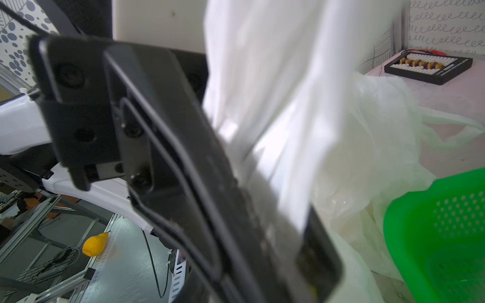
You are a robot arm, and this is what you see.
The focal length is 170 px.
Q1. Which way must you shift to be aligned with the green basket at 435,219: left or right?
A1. right

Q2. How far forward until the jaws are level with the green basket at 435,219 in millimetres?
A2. 89

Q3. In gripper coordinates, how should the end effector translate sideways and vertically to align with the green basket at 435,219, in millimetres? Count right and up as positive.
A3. [238, -78]

